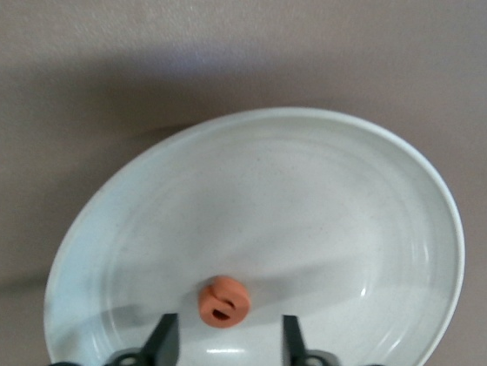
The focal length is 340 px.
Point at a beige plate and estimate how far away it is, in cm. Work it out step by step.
Pixel: (278, 193)
Opposite edges: (53, 263), (464, 263)
Size in the image = 464 − 53 = 411 px
Actual size ≈ 18.7 cm
Distance from the camera = focal length × actual size / size in the image = 340 × 18.7 / 411 = 15.5 cm
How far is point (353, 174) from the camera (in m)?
0.158
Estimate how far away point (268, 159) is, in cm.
14.9
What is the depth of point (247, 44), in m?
0.135
